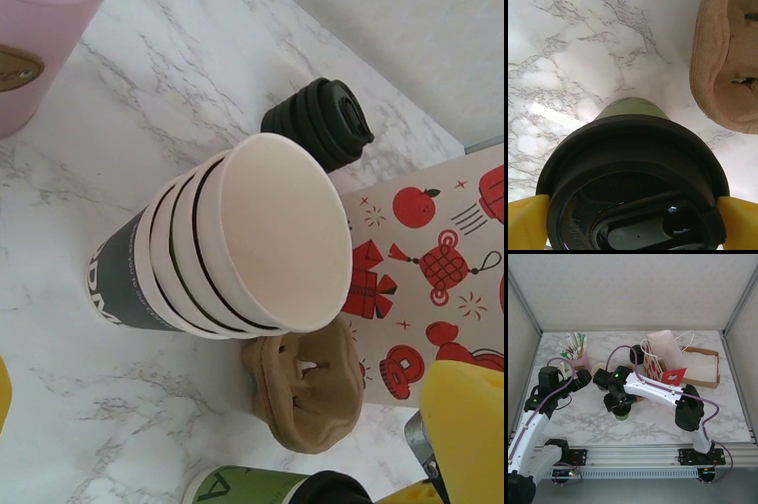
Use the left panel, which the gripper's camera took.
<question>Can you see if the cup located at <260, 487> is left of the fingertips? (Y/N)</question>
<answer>N</answer>
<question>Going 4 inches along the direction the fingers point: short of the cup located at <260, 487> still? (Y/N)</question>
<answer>N</answer>
